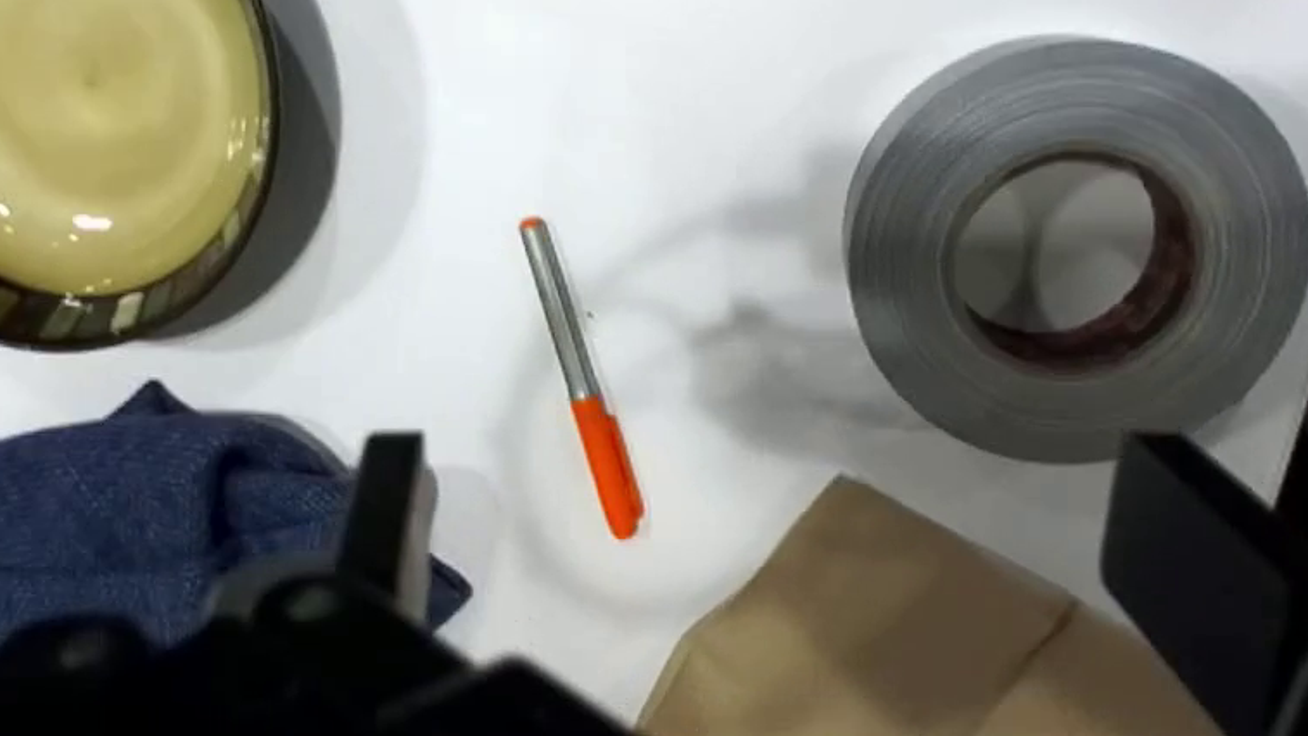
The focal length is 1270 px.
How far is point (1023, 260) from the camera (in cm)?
48.4
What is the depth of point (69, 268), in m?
0.516
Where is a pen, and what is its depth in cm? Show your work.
Location: (586, 380)
Edges: (534, 217), (632, 538)
Span in the image = sqrt((632 - 534)^2 + (538 - 217)^2) = 336 px
True span: about 14.1 cm
Distance from the camera = focal length * true span / span in the image = 1270 * 14.1 / 336 = 53.3 cm
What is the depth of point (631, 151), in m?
0.499
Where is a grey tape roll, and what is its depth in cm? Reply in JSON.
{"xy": [1079, 246], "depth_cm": 47.9}
